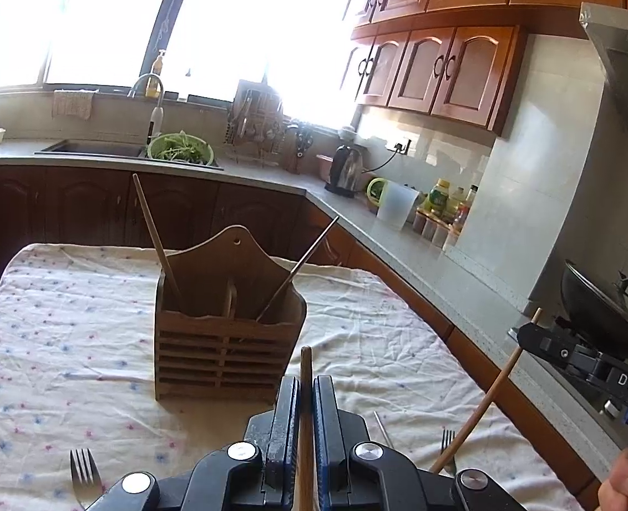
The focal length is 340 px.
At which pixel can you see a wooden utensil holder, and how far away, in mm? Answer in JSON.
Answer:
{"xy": [229, 334], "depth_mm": 314}

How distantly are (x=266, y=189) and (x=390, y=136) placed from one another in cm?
89.8

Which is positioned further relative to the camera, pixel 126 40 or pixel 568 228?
pixel 126 40

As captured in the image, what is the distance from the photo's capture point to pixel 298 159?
68.43 inches

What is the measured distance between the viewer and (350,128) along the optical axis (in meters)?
2.036

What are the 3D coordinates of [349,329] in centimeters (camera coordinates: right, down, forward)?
(6.3, 12.8, 58.3)

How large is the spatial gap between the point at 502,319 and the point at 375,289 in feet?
1.075

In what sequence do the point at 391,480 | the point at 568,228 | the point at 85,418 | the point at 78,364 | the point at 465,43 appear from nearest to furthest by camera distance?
the point at 391,480 → the point at 85,418 → the point at 78,364 → the point at 568,228 → the point at 465,43

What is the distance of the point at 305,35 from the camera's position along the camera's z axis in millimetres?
1792

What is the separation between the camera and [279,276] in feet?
1.226

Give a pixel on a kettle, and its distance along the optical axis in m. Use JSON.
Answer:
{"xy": [347, 170], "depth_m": 1.521}

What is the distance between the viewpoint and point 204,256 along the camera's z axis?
13.38 inches

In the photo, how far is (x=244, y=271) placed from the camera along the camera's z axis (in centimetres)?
35.9

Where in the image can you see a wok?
(602, 312)

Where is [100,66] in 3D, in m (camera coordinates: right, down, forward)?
(-1.153, -1.099, 1.424)

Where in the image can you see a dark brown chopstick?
(304, 490)

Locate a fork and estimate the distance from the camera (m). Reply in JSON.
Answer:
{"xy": [85, 470], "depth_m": 0.203}

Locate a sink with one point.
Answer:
[90, 148]

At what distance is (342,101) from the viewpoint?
1.908m

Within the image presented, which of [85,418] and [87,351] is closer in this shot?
[85,418]

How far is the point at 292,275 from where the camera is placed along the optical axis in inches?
14.86

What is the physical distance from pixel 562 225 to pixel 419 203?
2.395 ft

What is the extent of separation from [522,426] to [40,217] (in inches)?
63.01
